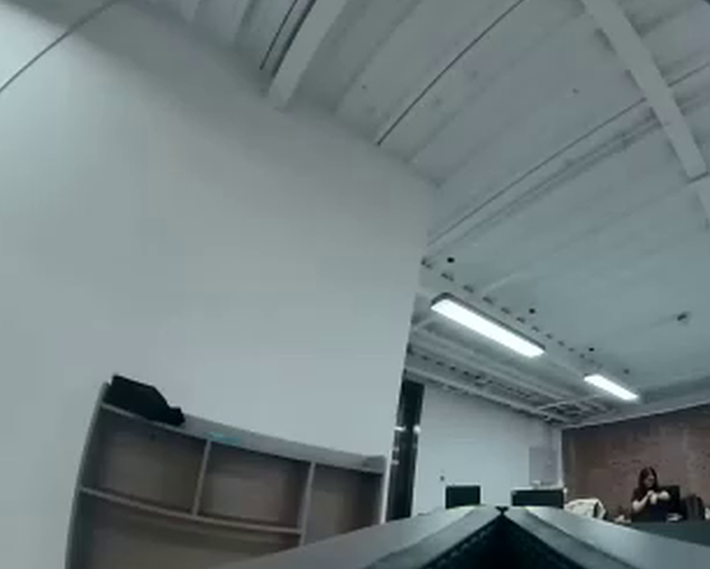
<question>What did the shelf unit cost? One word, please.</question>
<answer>Unknown</answer>
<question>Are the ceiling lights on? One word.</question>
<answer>Yes</answer>
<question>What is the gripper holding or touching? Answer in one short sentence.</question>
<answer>The gripper doesn't appear to be holding anything.</answer>
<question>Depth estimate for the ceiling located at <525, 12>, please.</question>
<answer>1.17 meters</answer>
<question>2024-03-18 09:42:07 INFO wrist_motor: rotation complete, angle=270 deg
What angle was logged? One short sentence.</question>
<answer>The logged angle was 270 degrees.</answer>
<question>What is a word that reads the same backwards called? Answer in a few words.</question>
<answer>It's called a palindrome</answer>
